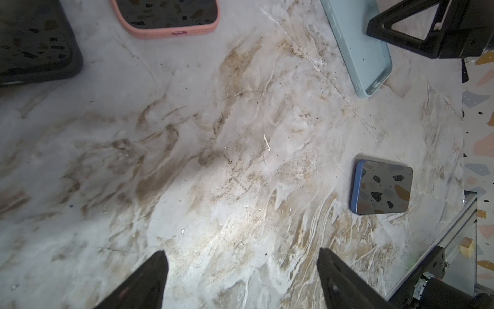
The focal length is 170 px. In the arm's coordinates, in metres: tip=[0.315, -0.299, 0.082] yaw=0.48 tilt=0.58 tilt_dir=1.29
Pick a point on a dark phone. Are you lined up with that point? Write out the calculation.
Dark phone: pixel (40, 53)
Spot straight below the gripper: (209, 217)
Offset right in the picture: about -0.102 m
Offset up in the picture: about 0.110 m
Picture right, in the arm's axes = (cos(yaw), sin(yaw)) = (cos(0.48), sin(0.48)) = (0.887, 0.462)
Picture up, in the arm's axes = (-sin(yaw), cos(yaw)) = (-0.462, 0.887)
Move = offset right * picture right + offset up * picture up = -0.102 * (0.887, 0.462) + 0.110 * (-0.462, 0.887) = (-0.141, 0.050) m
New position = tip + move = (0.315, -0.299) + (-0.141, 0.050) = (0.174, -0.249) m
Distance to move = sqrt((-0.141)^2 + 0.050^2) = 0.150 m
Lined up (within 0.02 m)? 0.150 >= 0.02, so no
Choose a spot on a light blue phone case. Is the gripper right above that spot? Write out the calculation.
Light blue phone case: pixel (364, 52)
Spot straight below the gripper: (209, 217)
Offset right in the picture: about 0.206 m
Offset up in the picture: about 0.178 m
Picture right, in the arm's axes = (cos(yaw), sin(yaw)) = (cos(0.48), sin(0.48)) = (0.887, 0.462)
Picture up, in the arm's axes = (-sin(yaw), cos(yaw)) = (-0.462, 0.887)
Move = offset right * picture right + offset up * picture up = 0.206 * (0.887, 0.462) + 0.178 * (-0.462, 0.887) = (0.100, 0.253) m
New position = tip + move = (0.315, -0.299) + (0.100, 0.253) = (0.415, -0.046) m
Distance to move = sqrt(0.100^2 + 0.253^2) = 0.272 m
Lined up (within 0.02 m)? 0.272 >= 0.02, so no
